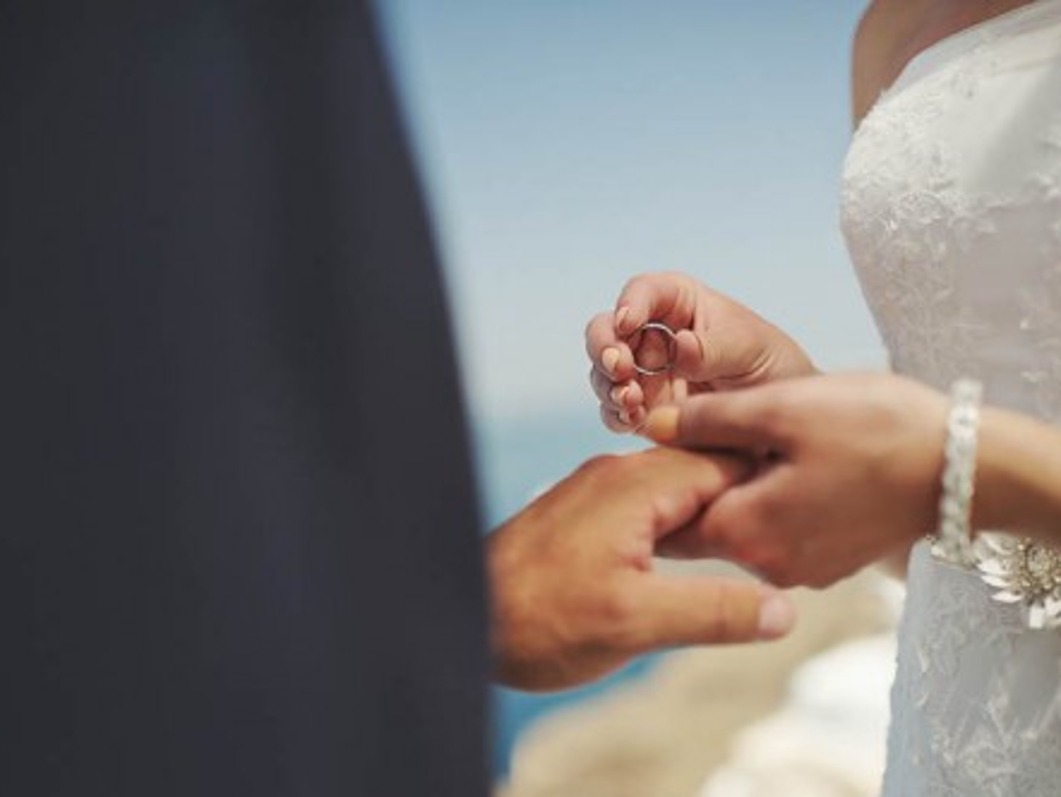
What's the biggest dimension of the crystal bracelet @ column 958, row 474 in m? Answer in JSON.
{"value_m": 0.07}
If I'm looking through this camera, how far away is the crystal bracelet @ column 958, row 474 in m? Answer in JSON.
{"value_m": 0.53}
